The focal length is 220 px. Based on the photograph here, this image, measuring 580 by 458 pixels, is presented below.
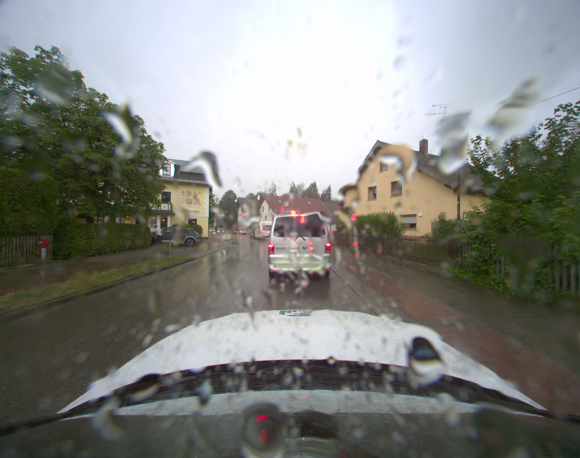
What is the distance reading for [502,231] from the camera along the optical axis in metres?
5.26

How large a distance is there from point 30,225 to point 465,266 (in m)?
14.2

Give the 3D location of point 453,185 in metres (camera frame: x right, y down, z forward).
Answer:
(9.23, -2.43, 12.58)

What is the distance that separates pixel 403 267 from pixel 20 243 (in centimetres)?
1349

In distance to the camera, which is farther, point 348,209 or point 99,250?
point 348,209

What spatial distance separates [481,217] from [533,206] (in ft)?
2.97

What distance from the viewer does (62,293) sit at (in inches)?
198

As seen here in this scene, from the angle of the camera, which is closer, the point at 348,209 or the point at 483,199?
the point at 483,199

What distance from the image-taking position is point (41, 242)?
814cm

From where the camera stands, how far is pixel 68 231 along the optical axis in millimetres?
9302

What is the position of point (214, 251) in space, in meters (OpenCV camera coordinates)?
(-5.96, 1.75, 16.27)

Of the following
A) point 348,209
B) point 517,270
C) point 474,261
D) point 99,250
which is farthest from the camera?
point 348,209

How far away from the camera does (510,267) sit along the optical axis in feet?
15.6

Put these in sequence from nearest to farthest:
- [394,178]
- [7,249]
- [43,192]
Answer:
[7,249], [43,192], [394,178]

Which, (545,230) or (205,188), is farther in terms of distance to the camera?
(205,188)

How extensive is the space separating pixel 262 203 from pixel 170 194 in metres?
29.5

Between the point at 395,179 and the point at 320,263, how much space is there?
45.5 feet

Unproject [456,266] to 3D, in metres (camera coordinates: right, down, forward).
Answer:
(4.59, 1.09, 6.12)

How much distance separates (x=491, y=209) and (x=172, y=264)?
1151cm

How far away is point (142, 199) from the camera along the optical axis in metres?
12.1

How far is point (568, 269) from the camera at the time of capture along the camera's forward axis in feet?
12.5

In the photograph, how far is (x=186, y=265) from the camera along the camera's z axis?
412 inches

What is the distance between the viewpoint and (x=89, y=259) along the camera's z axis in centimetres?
989
